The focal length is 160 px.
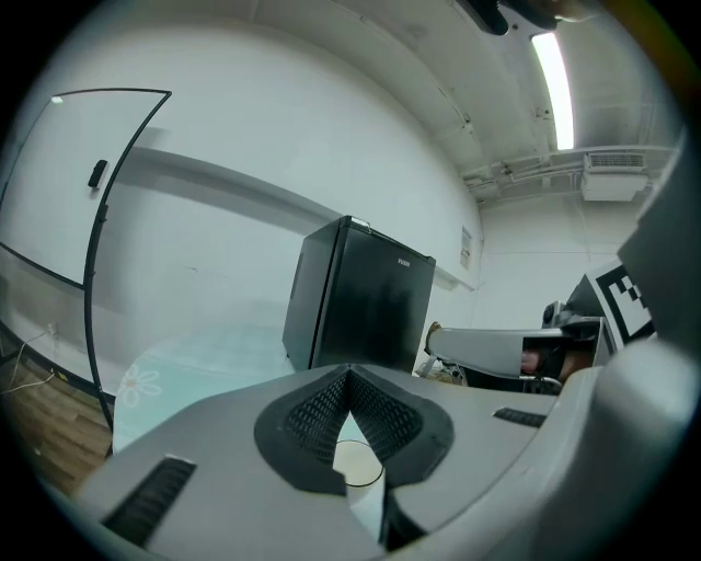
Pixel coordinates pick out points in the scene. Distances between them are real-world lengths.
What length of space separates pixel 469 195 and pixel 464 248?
0.951m

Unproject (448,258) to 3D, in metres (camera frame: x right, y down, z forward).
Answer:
(1.083, -0.252, 1.672)

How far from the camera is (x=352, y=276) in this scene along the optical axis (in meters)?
0.390

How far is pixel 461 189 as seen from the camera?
75.23 inches

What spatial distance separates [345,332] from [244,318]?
27.15 inches

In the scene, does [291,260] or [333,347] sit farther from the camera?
[291,260]

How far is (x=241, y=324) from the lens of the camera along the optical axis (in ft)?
2.562

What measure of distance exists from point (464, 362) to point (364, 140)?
1.378 meters

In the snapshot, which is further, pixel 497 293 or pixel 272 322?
pixel 497 293

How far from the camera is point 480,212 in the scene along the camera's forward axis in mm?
2409

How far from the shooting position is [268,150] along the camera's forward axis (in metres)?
0.661

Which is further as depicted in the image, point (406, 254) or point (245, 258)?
point (245, 258)

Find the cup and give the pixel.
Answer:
(357, 461)

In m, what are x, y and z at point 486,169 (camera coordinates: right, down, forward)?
(1.829, -1.501, 1.597)

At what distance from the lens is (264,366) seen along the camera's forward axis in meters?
0.469

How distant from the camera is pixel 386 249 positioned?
0.434 meters

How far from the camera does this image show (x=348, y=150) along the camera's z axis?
91.4 centimetres

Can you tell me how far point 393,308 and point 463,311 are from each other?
236.3cm
